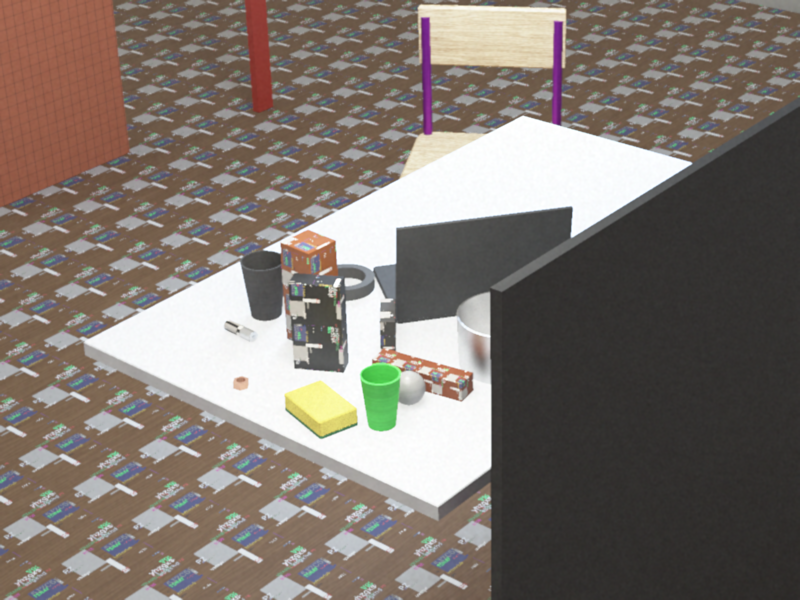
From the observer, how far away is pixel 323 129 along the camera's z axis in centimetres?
612.4

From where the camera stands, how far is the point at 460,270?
294.5cm

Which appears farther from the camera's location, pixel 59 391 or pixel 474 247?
pixel 59 391

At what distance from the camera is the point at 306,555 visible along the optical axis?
384.3cm

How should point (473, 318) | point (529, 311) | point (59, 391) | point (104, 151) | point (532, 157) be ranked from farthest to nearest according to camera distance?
point (104, 151) → point (59, 391) → point (532, 157) → point (473, 318) → point (529, 311)

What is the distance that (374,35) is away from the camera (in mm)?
7030

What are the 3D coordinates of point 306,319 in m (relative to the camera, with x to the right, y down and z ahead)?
(-0.159, 0.033, 2.803)

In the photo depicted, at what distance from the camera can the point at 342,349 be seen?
2.816 meters

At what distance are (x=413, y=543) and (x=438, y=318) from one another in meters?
1.028

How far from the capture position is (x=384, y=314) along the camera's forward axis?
287.9 cm

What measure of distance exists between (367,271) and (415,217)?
0.977ft

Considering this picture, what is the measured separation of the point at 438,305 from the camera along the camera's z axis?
2980 mm

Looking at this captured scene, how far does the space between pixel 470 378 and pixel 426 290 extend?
0.852 feet

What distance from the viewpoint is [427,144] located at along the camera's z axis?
4800 millimetres

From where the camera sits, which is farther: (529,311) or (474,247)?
(474,247)

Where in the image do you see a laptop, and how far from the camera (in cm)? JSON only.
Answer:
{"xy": [465, 258], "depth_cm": 293.3}

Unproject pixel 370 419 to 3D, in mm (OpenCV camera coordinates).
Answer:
(-48, 194, 2668)

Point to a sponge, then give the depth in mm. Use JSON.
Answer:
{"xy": [321, 409], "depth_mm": 2674}

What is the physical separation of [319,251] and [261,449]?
1.498 m
